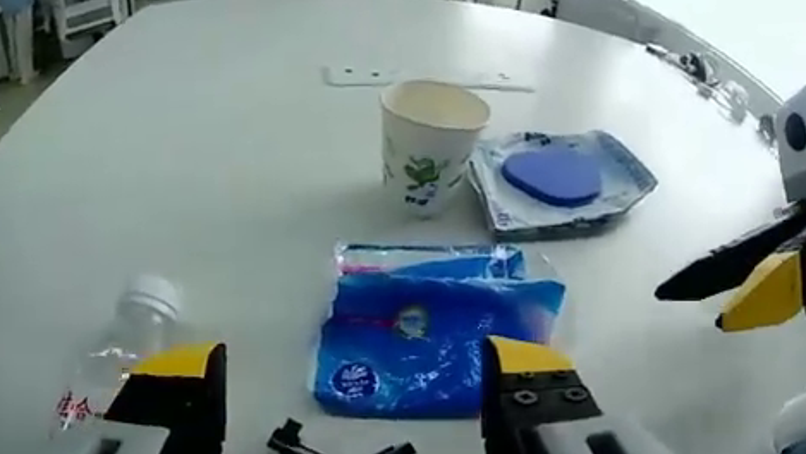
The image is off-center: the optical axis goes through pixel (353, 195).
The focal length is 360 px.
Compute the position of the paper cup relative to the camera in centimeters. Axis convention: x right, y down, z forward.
[4.6, -2.5, 21.0]
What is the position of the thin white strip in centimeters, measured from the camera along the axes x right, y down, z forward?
[0.2, -13.3, 43.6]
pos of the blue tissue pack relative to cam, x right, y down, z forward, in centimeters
[3.8, 7.4, 17.6]
